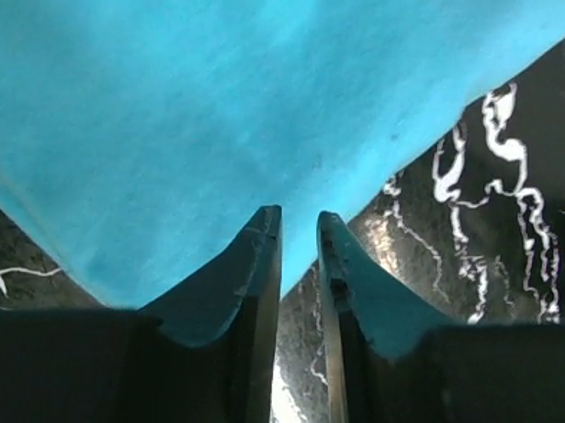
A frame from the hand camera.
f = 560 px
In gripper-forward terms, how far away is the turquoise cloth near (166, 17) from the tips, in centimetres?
Approx. 4.6 cm.
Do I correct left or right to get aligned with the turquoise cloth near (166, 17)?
Left.
